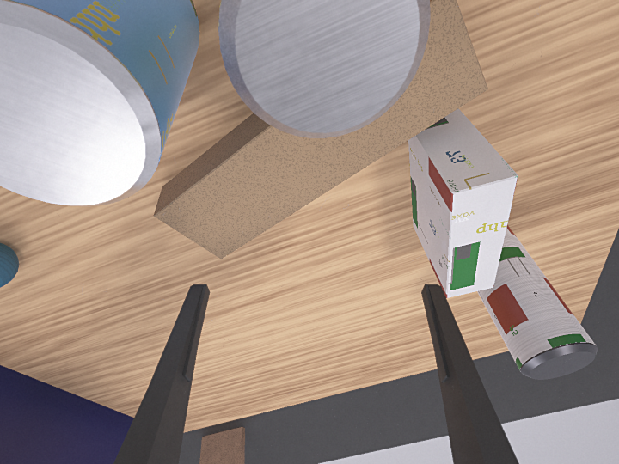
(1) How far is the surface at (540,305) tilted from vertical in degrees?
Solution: 0
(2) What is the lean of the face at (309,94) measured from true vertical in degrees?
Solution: 90
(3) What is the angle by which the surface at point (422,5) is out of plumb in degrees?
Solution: 46
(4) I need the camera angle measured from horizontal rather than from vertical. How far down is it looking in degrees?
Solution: 45
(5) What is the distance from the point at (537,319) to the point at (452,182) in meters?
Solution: 0.138
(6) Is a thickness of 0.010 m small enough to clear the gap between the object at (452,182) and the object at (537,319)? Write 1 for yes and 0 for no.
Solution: 1
